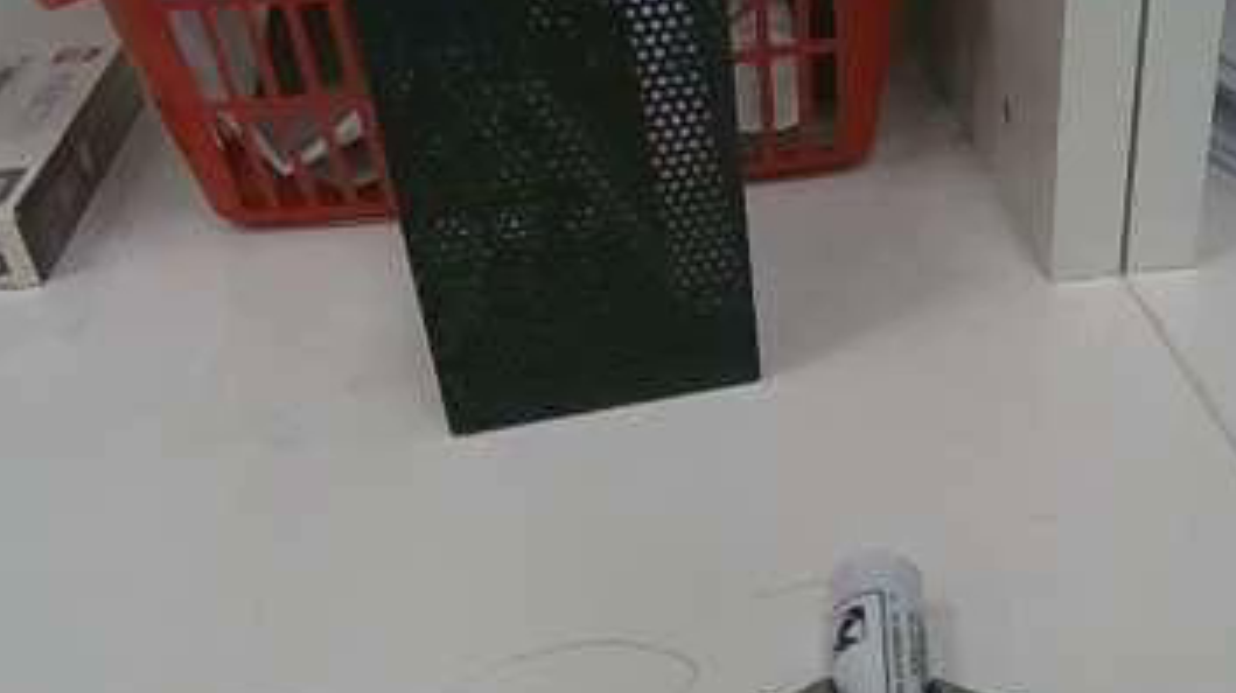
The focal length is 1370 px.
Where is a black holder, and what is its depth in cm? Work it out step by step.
Location: (540, 26)
Opposite edges: (388, 155), (729, 93)
Span in the image = sqrt((729 - 388)^2 + (155 - 93)^2) = 347 px
True span ≈ 6.8 cm
Distance = focal length * true span / span in the image = 1370 * 6.8 / 347 = 26.8 cm
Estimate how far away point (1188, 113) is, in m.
0.32
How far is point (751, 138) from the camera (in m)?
0.39
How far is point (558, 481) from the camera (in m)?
0.29
